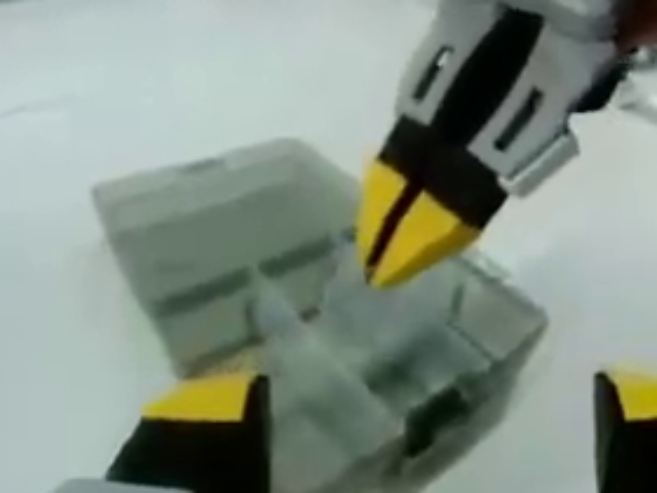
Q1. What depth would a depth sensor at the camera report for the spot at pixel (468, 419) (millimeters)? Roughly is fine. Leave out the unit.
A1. 235

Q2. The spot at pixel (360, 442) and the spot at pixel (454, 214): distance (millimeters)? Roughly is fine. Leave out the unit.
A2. 94

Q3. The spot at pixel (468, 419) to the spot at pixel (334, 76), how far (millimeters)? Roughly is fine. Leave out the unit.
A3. 485

